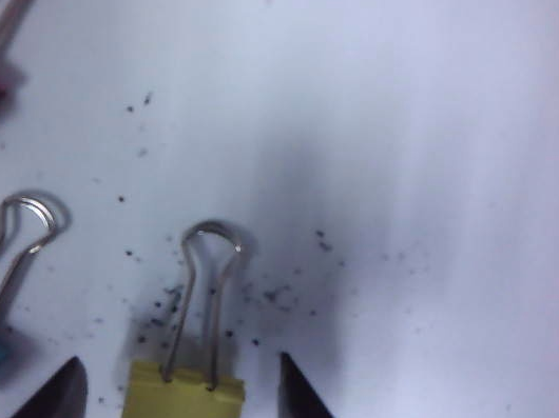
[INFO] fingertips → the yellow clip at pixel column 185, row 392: 0.6in
